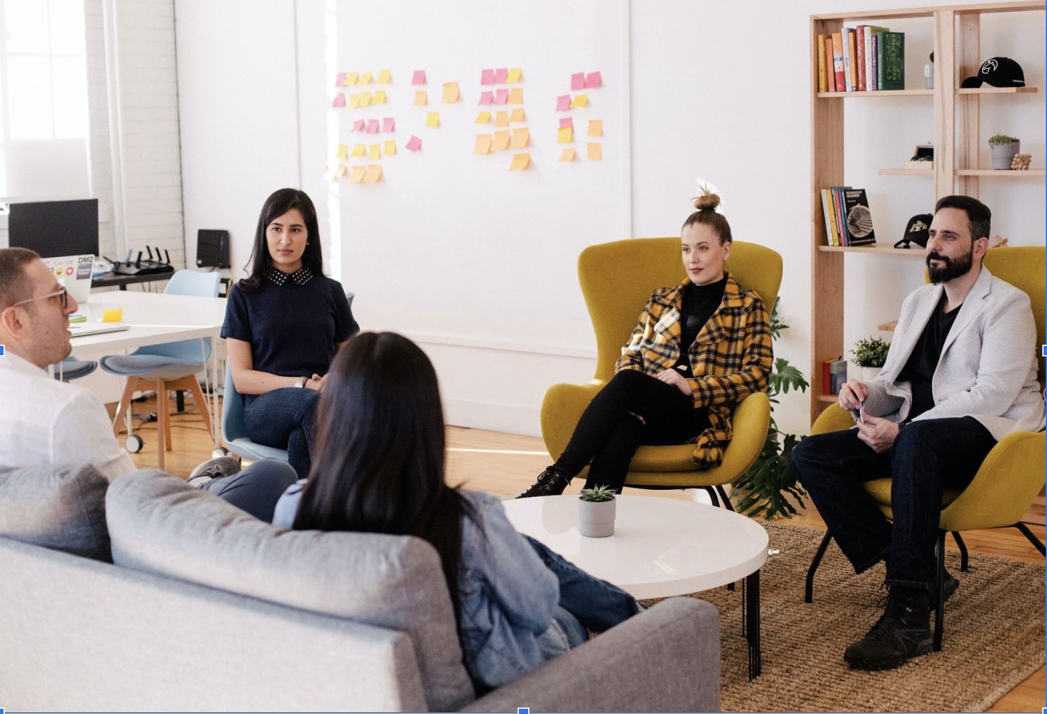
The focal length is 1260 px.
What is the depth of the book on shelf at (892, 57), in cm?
437.5
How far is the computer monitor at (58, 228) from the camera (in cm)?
548.4
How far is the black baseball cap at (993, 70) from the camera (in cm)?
421.1
